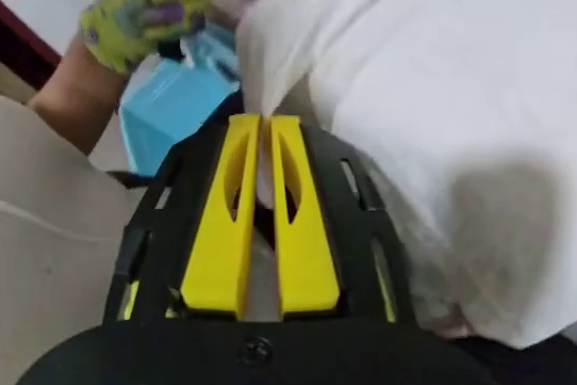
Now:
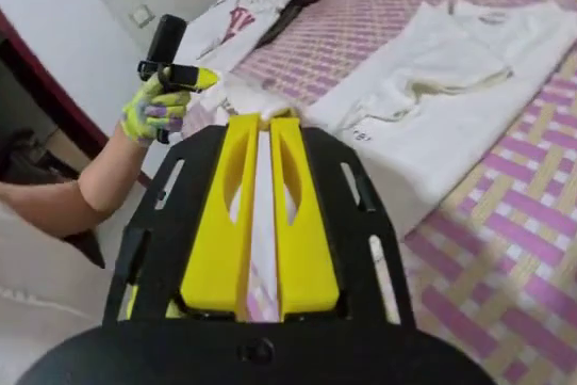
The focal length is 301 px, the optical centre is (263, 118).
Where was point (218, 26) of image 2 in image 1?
out of view
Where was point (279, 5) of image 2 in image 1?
out of view
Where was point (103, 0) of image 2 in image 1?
out of view
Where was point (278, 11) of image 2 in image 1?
out of view
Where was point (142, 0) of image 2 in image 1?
out of view
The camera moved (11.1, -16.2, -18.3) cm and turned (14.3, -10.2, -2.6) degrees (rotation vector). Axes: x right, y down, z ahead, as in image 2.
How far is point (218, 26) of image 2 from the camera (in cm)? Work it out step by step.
In image 1: out of view, so can't triangulate
Depth by eye ≈ 115.5 cm
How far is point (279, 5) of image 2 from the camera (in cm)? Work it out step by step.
In image 1: out of view, so can't triangulate
Depth by eye ≈ 112.7 cm
